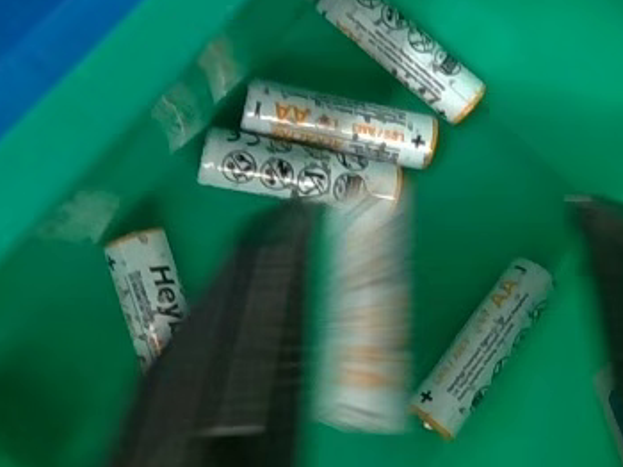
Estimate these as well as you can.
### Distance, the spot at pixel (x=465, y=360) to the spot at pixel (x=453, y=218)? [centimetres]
~3.8 centimetres

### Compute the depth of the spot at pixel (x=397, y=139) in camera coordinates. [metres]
~0.176 metres

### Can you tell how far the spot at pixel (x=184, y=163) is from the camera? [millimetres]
~176 millimetres

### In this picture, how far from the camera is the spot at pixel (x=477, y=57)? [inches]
~7.0 inches

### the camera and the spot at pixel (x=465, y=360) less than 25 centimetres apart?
yep

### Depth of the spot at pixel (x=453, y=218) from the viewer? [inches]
~7.5 inches

